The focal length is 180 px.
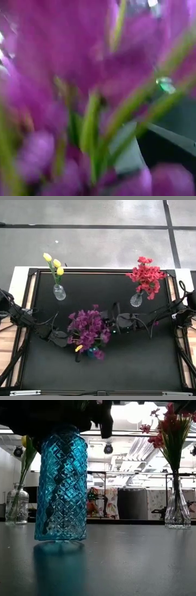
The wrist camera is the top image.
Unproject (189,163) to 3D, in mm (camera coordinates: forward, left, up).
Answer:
(71, -34, -25)

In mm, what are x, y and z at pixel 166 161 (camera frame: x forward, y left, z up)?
(84, -30, -28)

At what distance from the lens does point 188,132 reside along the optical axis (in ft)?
1.250

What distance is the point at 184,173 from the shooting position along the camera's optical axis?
0.074 m

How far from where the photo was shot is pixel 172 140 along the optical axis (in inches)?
3.25

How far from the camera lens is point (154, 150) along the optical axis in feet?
0.303

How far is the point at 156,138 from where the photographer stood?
0.091 meters

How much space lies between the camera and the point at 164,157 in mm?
85

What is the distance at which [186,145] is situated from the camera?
0.079 meters

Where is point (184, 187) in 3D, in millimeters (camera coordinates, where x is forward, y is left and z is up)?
(74, -34, -35)

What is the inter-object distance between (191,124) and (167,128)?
47 mm

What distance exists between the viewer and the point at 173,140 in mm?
83

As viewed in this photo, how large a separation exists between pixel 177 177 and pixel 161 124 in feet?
1.235

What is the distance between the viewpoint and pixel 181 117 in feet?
1.388
